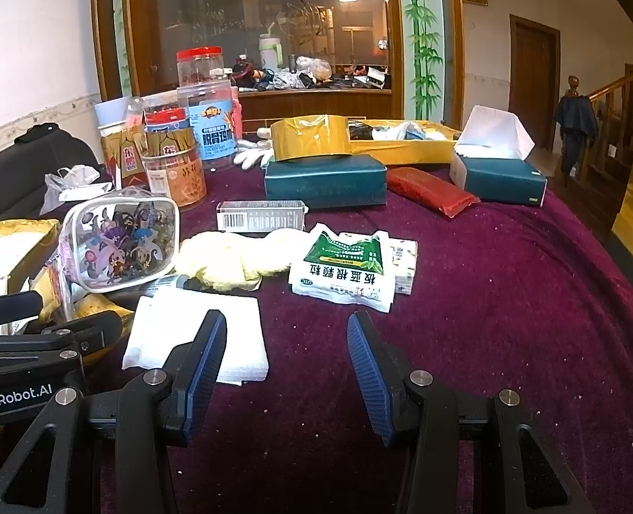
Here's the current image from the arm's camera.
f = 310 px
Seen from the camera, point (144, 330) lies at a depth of 0.182 meters.
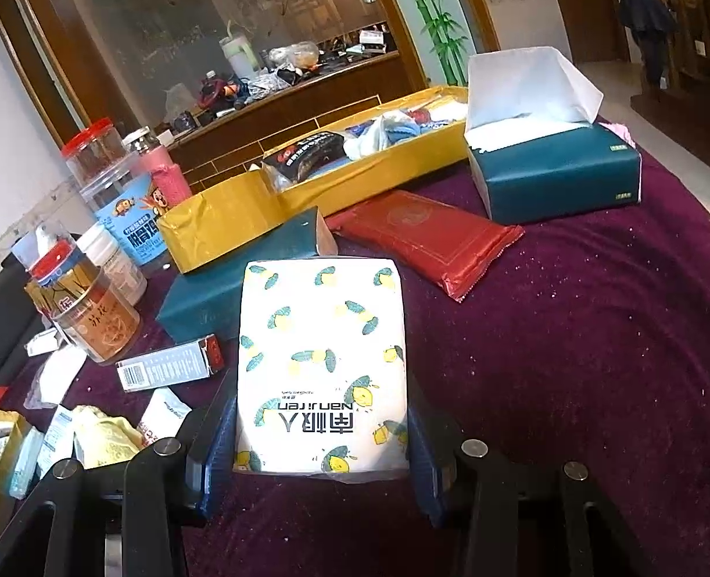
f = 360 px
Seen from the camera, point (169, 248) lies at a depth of 0.263 meters.
